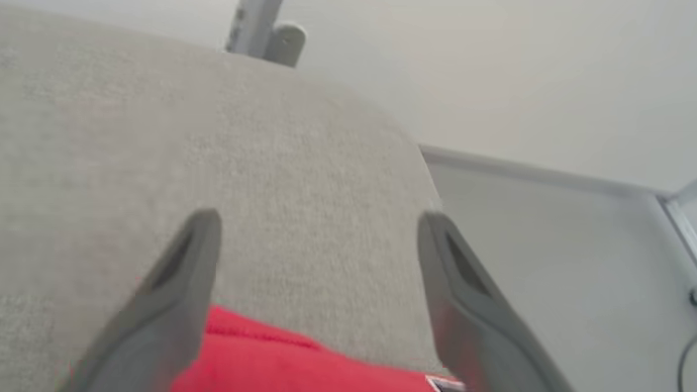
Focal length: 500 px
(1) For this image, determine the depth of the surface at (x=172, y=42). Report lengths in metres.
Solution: 0.360 m.
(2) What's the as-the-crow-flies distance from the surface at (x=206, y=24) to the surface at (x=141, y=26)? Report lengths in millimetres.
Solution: 65 mm.
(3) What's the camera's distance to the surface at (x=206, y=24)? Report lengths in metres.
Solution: 0.501 m.
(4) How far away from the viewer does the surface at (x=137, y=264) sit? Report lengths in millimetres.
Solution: 245 mm.
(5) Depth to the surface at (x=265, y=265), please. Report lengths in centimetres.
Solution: 28.0 cm.
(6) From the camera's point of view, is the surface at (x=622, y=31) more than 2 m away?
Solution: No.
